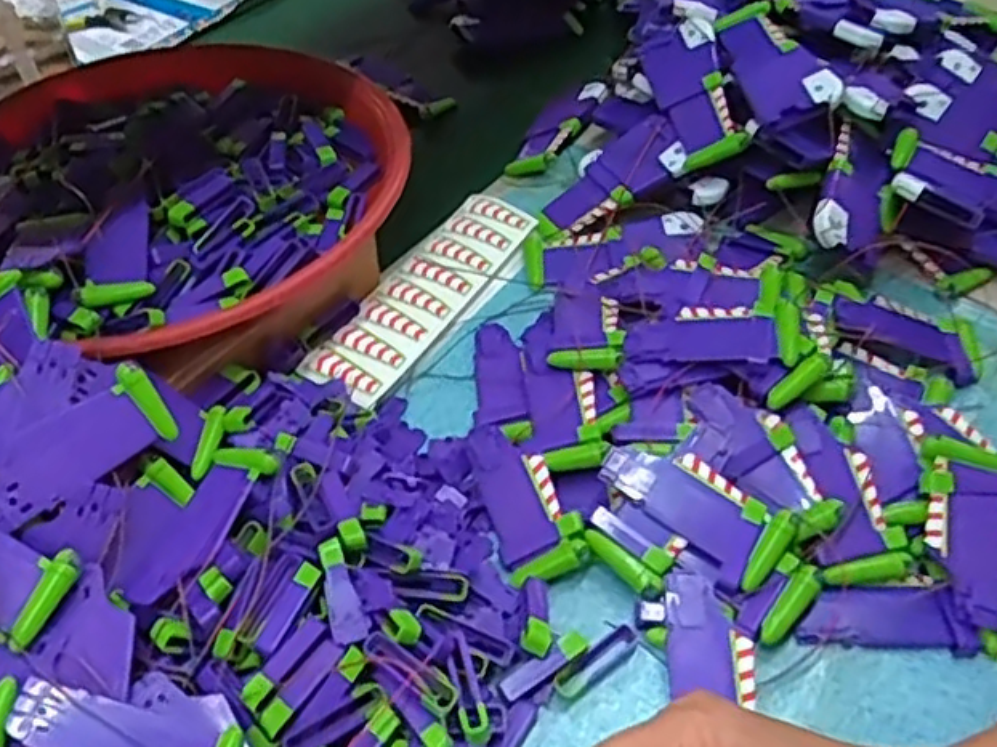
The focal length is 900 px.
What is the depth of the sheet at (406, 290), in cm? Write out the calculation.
Edges: (322, 382), (513, 205)
Real size ~ 16.9 cm
Size in pixels = sqrt((513 - 322)**2 + (382 - 205)**2) = 260 px
Distance = focal length * real size / size in pixels = 900 * 16.9 / 260 = 58.5 cm
